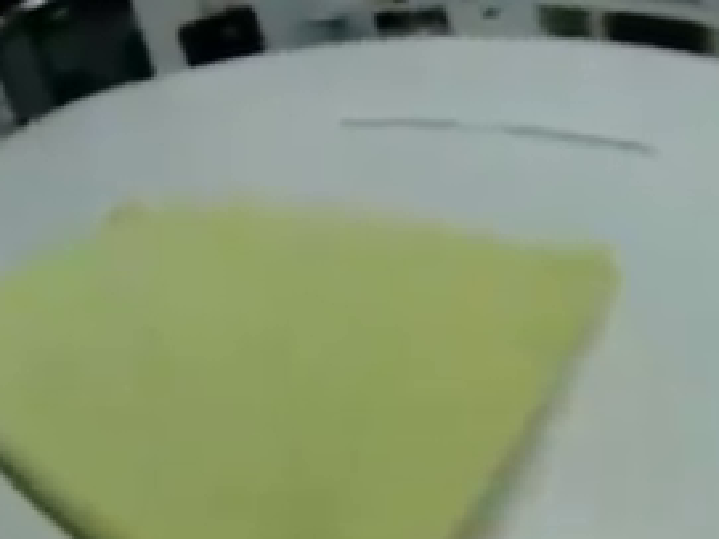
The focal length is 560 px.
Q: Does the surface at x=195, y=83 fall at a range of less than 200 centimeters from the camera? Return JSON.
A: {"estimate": true}
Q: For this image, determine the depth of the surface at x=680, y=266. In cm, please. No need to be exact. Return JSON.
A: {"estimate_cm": 23}
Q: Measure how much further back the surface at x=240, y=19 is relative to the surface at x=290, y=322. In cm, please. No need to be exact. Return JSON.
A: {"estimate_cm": 233}
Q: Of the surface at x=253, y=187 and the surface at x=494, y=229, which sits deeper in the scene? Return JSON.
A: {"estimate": "surface at x=253, y=187"}
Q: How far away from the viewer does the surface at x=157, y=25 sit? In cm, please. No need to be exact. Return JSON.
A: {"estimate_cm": 296}
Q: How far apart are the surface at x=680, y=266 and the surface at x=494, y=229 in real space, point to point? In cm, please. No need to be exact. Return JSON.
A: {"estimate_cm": 9}
